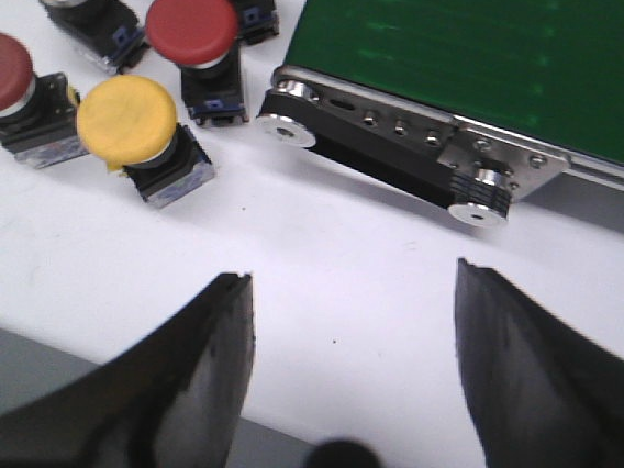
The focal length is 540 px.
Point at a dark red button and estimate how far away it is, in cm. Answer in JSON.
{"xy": [191, 20], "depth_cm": 23.2}
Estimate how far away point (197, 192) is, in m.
0.29
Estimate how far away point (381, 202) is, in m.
0.29
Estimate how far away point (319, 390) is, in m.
0.26
